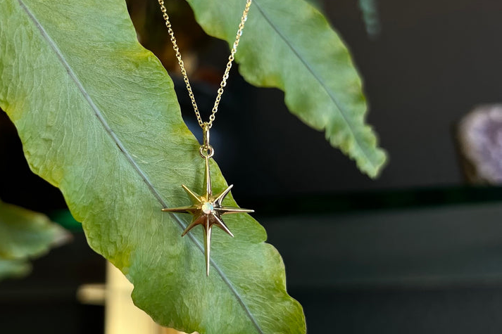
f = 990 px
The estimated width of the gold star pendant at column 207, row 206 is 1.8 cm.
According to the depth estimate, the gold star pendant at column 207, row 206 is 20.1 cm from the camera.
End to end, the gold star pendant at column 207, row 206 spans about 2.9 cm.
